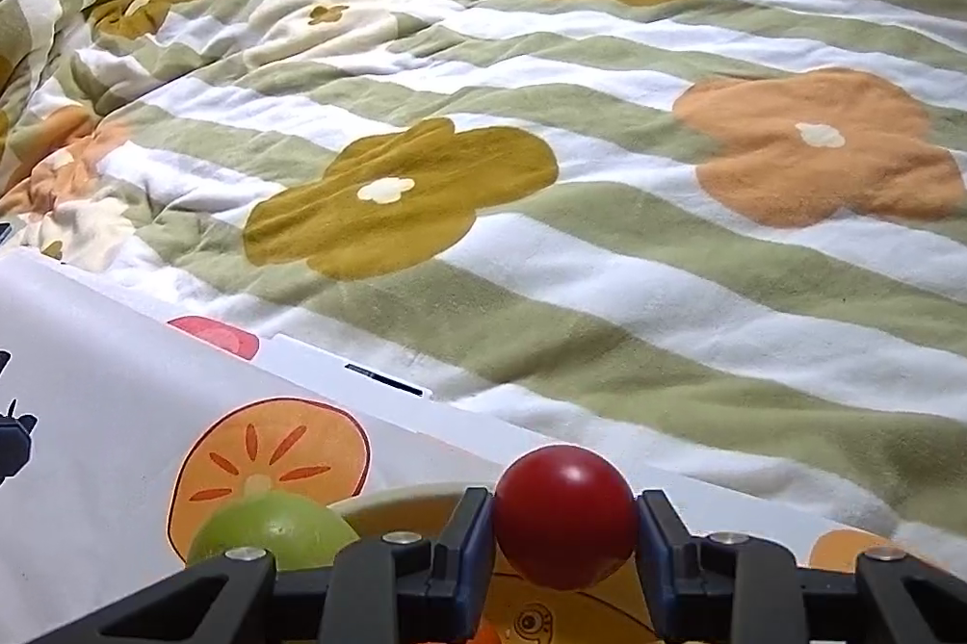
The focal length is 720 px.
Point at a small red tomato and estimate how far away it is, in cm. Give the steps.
Position in the image: (561, 502)
Endpoints: (564, 445), (564, 589)
Apparent size = 589 - 445 = 144 px
Real size ≈ 2.9 cm
Depth = focal length · real size / apparent size = 720 · 2.9 / 144 = 14.5 cm
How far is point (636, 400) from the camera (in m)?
0.475
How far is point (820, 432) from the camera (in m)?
0.429
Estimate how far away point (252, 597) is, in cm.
8.0
